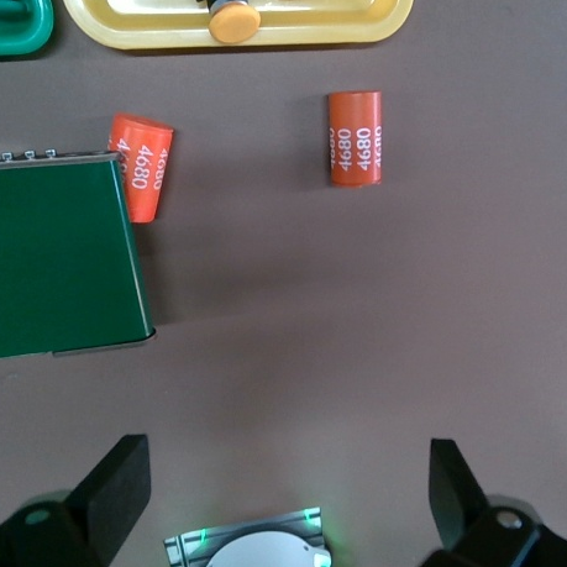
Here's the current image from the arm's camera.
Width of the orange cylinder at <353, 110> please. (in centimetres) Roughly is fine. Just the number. 4
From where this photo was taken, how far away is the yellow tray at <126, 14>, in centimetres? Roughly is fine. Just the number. 37
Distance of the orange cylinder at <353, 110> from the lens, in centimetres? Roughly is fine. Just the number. 40
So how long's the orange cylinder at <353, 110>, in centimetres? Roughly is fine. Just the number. 8
